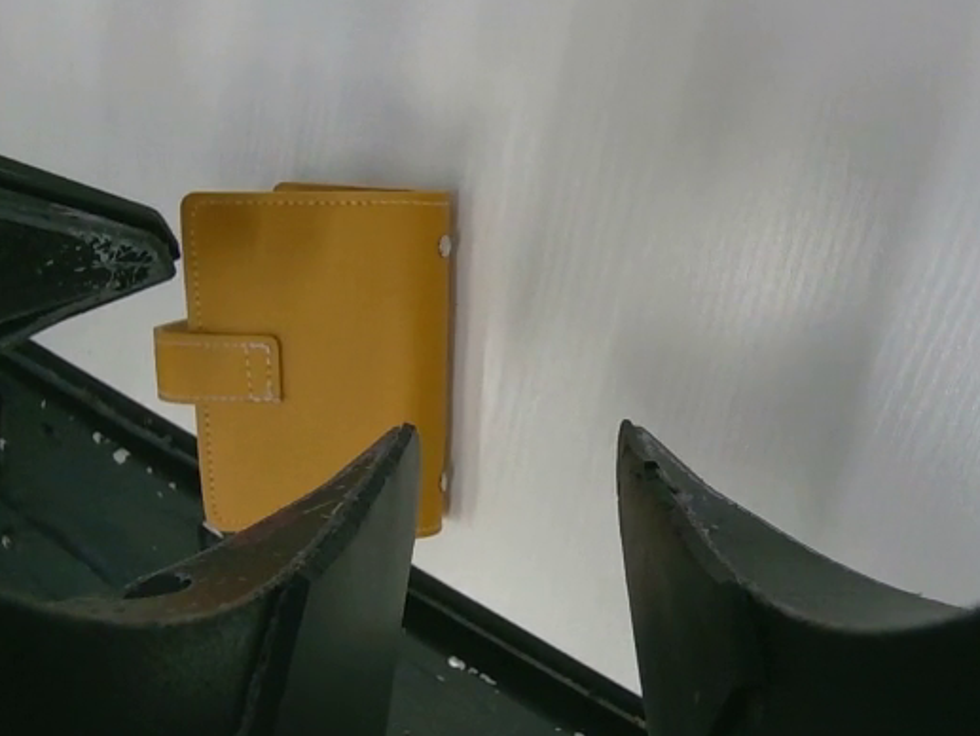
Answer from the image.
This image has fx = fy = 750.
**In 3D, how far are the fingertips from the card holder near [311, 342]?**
9cm, roughly.

